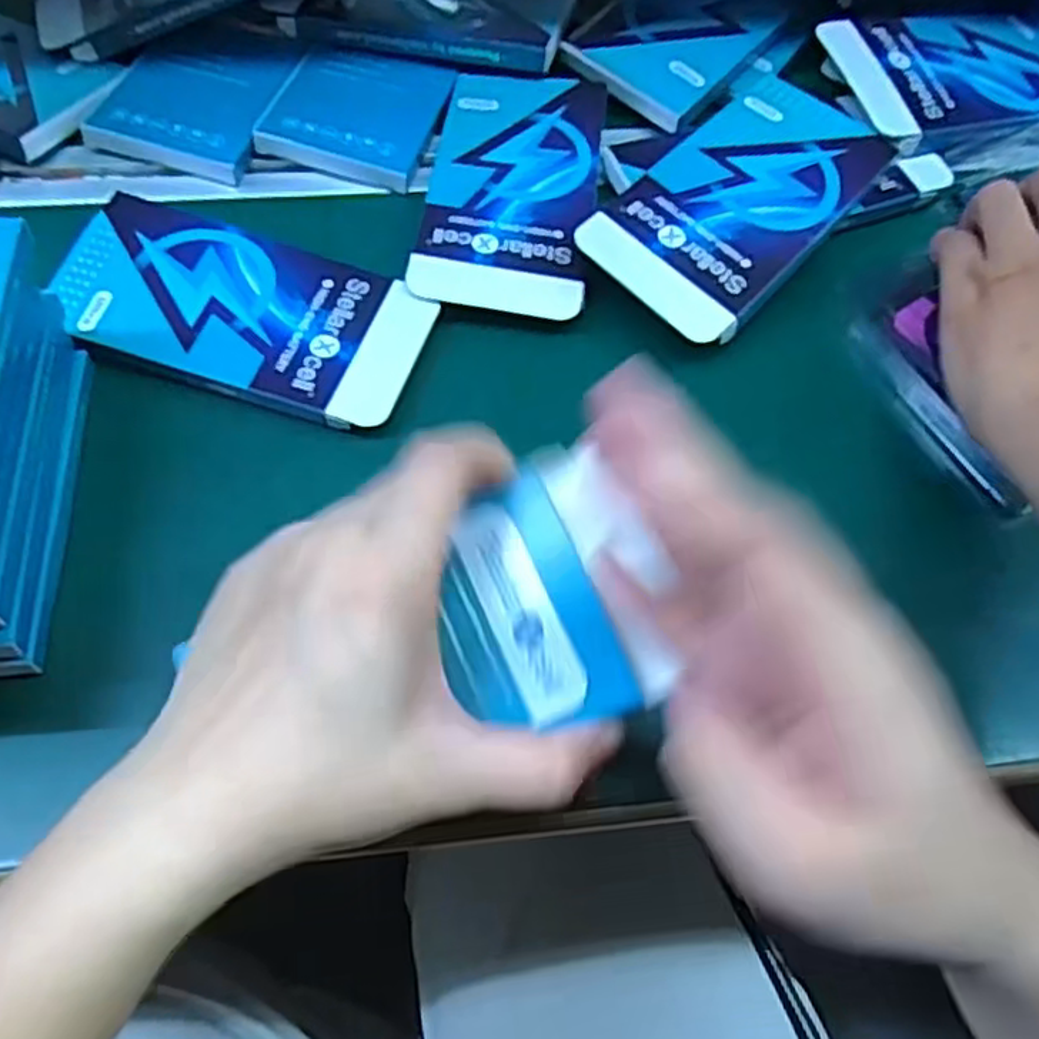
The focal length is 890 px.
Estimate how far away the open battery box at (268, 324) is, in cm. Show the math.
Edge pixels: (65, 256), (411, 370)
Physical size: about 15.4 cm
Size in the image = sqrt((411 - 65)^2 + (370 - 256)^2) = 364 px
Depth = focal length * physical size / size in the image = 890 * 15.4 / 364 = 37.7 cm
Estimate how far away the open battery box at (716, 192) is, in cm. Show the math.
Edge pixels: (823, 101), (638, 299)
Physical size: about 12.3 cm
Size in the image = sqrt((823 - 638)^2 + (299 - 101)^2) = 271 px
Depth = focal length * physical size / size in the image = 890 * 12.3 / 271 = 40.4 cm
